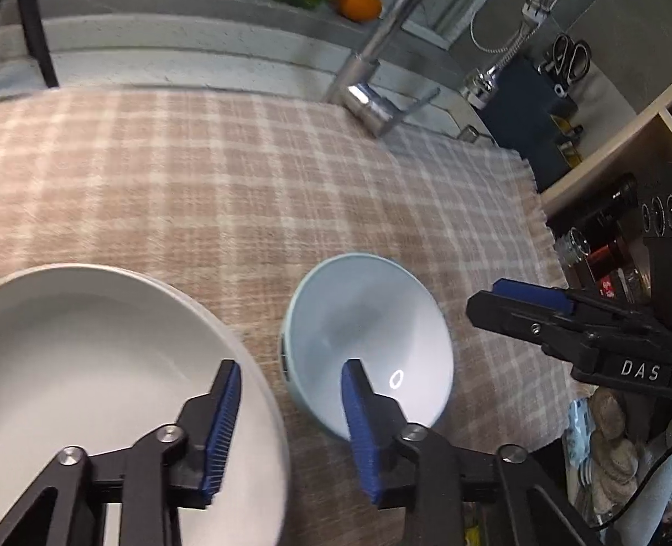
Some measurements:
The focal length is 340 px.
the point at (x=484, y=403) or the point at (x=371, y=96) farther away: The point at (x=371, y=96)
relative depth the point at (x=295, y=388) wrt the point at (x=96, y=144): -5.2 cm
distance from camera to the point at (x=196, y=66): 34.3 cm
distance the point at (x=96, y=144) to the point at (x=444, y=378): 30.0 cm
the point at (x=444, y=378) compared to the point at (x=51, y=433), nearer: The point at (x=51, y=433)
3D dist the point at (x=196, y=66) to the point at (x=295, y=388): 39.8 cm
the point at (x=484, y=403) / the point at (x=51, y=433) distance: 33.5 cm
